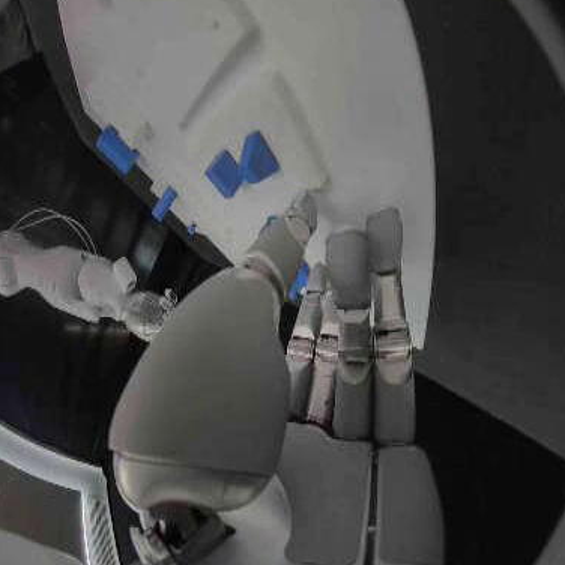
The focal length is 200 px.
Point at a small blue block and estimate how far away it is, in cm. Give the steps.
Position in the image: (259, 163)
Edges: (244, 144), (265, 177)
Size in pixels = √((265 − 244)² + (177 − 144)²) = 39 px
Physical size ≈ 1.8 cm
Distance = focal length × physical size / size in pixels = 200 × 1.8 / 39 = 9.2 cm
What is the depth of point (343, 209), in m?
0.110
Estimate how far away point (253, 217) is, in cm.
19.5
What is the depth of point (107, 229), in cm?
63.6
